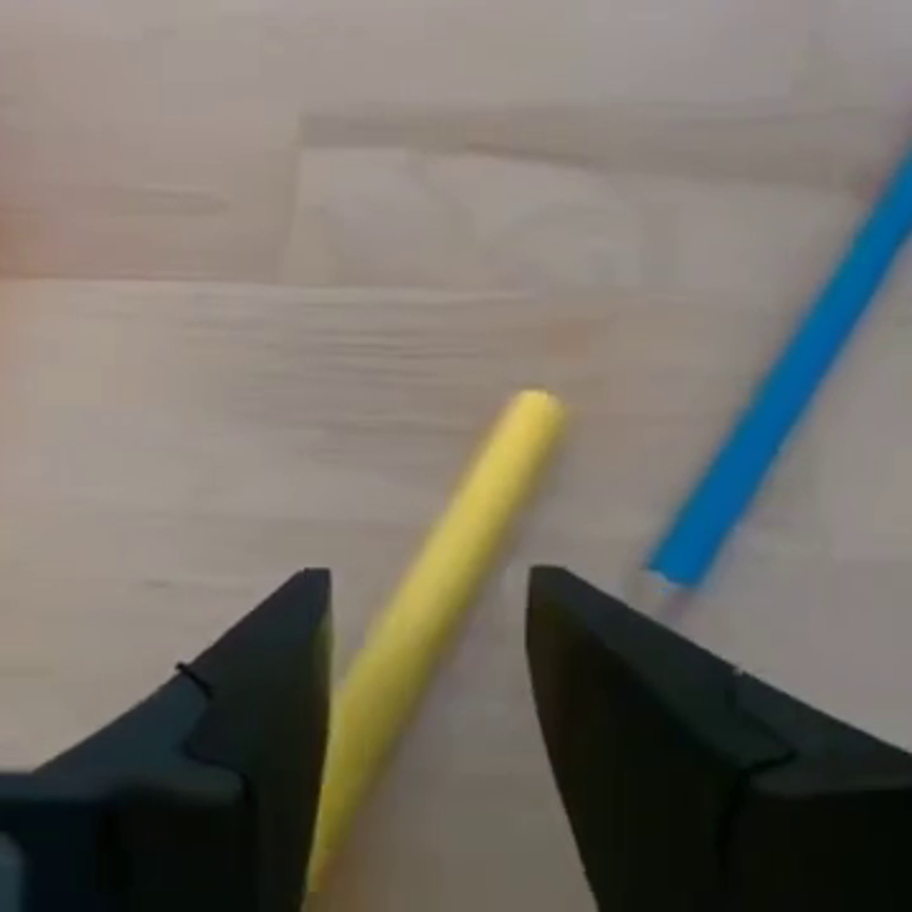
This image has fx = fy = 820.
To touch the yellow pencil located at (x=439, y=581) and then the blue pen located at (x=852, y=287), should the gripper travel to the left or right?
right

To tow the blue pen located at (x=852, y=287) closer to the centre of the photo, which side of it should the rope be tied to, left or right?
left

